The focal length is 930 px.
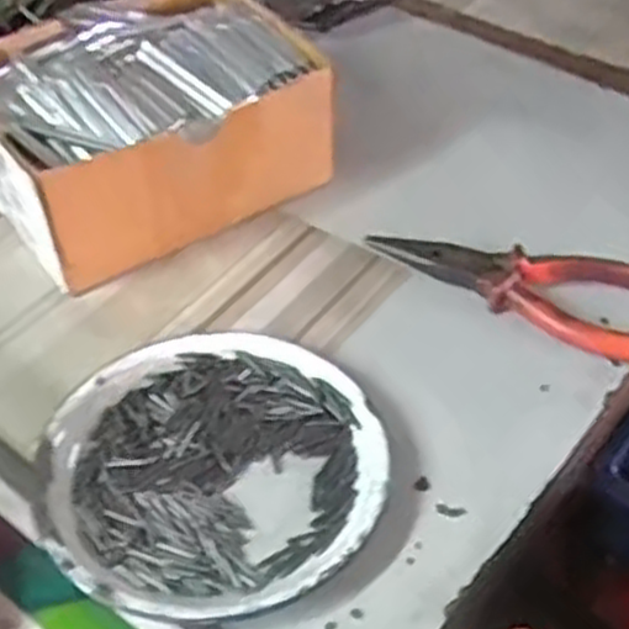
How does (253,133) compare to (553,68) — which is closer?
(253,133)

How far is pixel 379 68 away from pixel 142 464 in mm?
342

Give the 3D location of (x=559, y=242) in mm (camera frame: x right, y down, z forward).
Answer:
(139, -41, 525)

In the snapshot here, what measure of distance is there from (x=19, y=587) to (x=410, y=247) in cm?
24.0

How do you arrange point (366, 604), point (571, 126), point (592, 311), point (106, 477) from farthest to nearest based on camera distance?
point (571, 126) > point (592, 311) > point (106, 477) > point (366, 604)

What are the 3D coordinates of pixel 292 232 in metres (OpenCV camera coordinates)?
(-0.011, -0.042, 0.485)

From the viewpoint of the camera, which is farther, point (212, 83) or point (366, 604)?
point (212, 83)

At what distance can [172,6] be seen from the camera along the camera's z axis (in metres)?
0.521

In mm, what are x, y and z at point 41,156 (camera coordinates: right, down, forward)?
(-128, -74, 449)

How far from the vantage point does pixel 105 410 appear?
394 mm

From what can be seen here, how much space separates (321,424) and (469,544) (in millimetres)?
78

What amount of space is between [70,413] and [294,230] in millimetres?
159

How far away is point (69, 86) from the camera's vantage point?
1.539 ft

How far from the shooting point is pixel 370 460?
374 mm

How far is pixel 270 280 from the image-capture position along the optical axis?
0.459 meters

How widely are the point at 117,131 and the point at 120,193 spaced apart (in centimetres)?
4.7

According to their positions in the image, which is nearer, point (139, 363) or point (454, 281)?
point (139, 363)

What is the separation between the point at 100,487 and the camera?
369 millimetres

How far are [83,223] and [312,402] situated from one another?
0.134 metres

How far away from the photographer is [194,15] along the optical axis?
51.1cm

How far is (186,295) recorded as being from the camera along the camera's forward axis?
1.496 ft

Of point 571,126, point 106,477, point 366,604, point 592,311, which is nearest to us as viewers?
point 366,604

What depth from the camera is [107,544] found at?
351 mm
